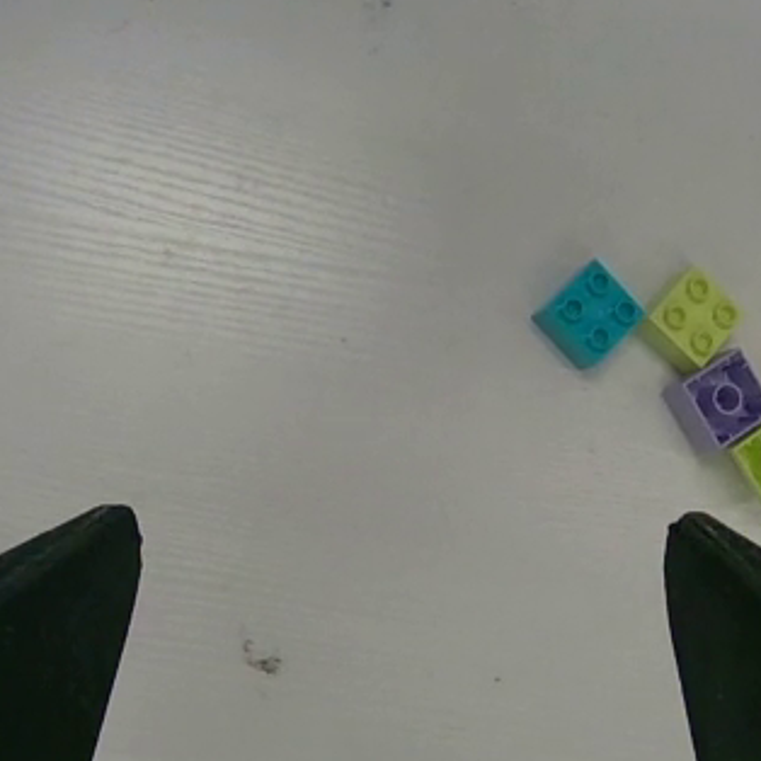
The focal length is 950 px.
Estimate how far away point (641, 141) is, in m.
0.41
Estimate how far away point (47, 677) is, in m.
0.12
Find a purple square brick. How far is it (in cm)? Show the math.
Location: (721, 405)
Endpoints: (681, 427), (757, 379)
Apparent span = sqrt((757 - 681)^2 + (427 - 379)^2) = 90 px
True span: about 3.7 cm
Distance from the camera = focal length * true span / apparent span = 950 * 3.7 / 90 = 39.1 cm
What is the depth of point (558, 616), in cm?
38.8
